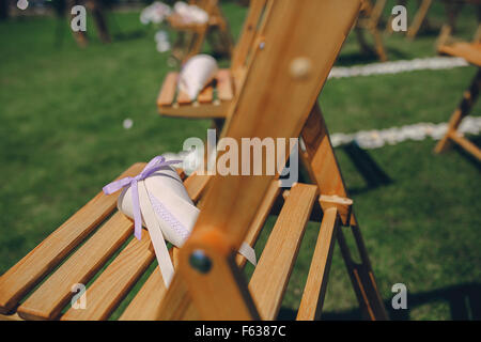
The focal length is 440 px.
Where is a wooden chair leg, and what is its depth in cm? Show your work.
Pixel: (208, 281)
Edges: (195, 231), (218, 319)
Apparent size = sqrt((218 - 195)^2 + (319 - 231)^2) = 91 px
Actual size: about 8.9 cm
Depth = focal length * actual size / apparent size = 440 * 8.9 / 91 = 43.0 cm
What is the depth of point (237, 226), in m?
0.421
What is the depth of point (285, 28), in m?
0.378
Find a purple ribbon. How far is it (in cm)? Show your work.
Pixel: (135, 190)
Edges: (134, 234), (156, 156)
Apparent size = sqrt((156 - 134)^2 + (234 - 156)^2) = 81 px
Actual size: about 12.4 cm
Depth = focal length * actual size / apparent size = 440 * 12.4 / 81 = 67.4 cm
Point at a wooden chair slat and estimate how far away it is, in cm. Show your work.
Pixel: (281, 251)
Edges: (261, 317), (305, 184)
Apparent size = sqrt((305 - 261)^2 + (317 - 184)^2) = 140 px
Actual size: about 19.2 cm
Depth = focal length * actual size / apparent size = 440 * 19.2 / 140 = 60.3 cm
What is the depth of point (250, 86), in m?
0.392
